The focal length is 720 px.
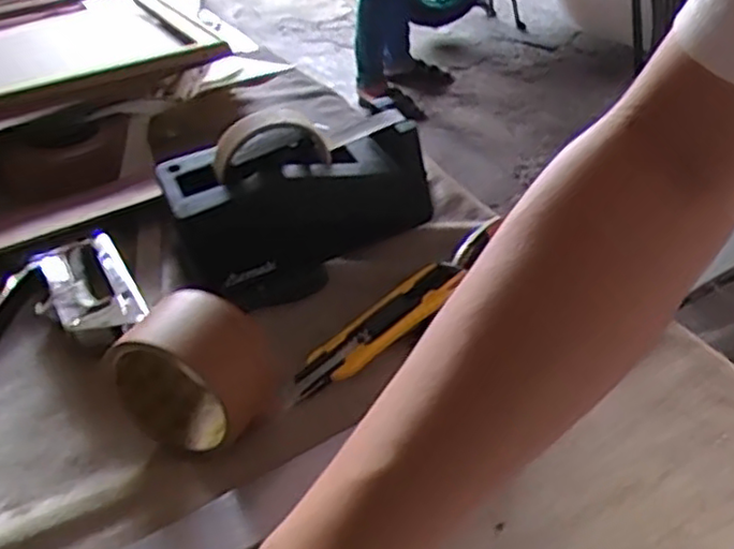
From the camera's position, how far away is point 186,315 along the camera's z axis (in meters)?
0.411

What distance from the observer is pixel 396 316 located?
0.503 metres

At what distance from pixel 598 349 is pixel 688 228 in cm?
6.3

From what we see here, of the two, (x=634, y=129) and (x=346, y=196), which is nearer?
(x=634, y=129)

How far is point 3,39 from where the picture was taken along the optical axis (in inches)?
40.38

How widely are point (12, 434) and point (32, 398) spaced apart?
1.15 inches

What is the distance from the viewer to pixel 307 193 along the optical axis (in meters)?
0.533

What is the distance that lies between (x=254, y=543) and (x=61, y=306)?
0.791ft

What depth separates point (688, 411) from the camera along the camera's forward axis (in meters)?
0.451

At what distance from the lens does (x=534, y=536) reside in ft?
1.255

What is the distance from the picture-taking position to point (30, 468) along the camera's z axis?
0.431 metres

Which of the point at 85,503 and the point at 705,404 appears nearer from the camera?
the point at 85,503

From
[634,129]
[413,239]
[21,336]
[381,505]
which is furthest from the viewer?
[413,239]

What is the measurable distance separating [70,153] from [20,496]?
13.85 inches

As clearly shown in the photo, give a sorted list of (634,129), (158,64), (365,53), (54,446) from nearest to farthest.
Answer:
(634,129) → (54,446) → (158,64) → (365,53)

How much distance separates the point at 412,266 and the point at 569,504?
0.850 ft

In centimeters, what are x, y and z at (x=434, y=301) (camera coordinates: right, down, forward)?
(4.7, 1.9, 50.8)

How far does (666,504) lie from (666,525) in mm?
15

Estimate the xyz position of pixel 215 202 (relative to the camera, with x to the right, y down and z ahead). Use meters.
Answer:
(-0.107, -0.051, 0.507)

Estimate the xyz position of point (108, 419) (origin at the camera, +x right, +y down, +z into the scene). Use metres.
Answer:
(-0.165, 0.093, 0.461)

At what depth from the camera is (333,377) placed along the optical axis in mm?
478

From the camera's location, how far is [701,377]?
1.543ft

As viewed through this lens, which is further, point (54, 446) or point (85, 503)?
point (54, 446)
